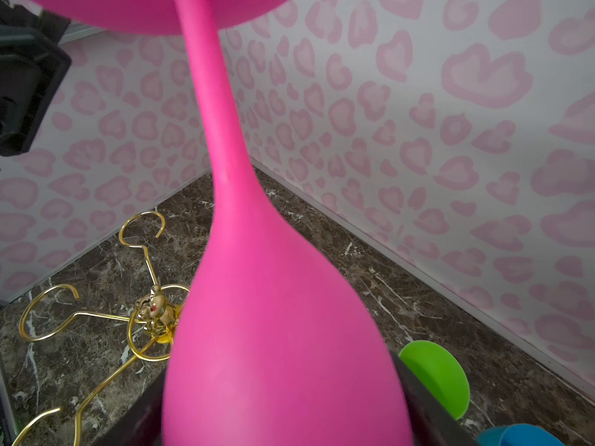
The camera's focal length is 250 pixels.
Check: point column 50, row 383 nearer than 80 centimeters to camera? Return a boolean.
true
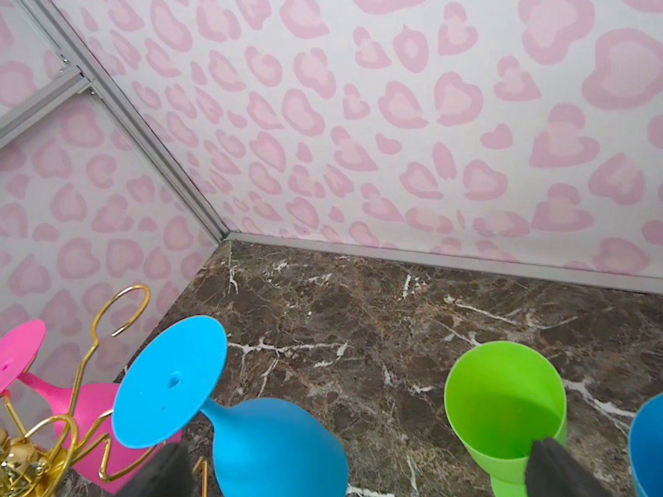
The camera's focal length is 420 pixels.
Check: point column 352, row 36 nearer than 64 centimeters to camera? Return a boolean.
true
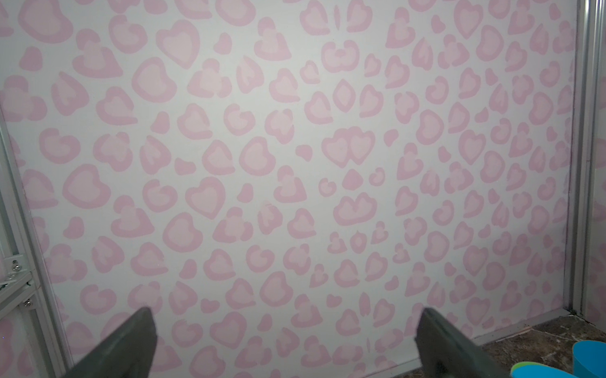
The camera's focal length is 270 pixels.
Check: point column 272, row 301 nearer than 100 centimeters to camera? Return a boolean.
true
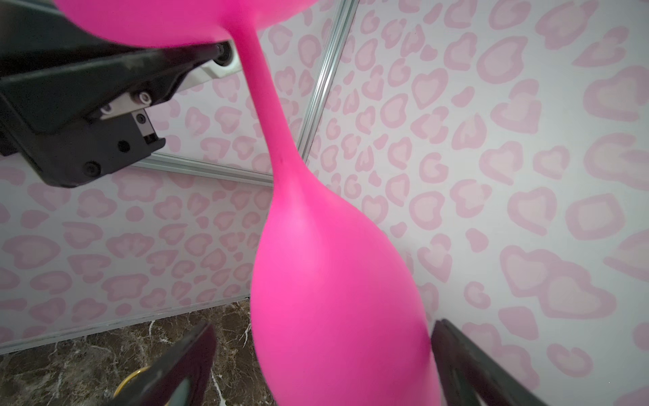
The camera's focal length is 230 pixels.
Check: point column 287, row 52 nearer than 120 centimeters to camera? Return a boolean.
true
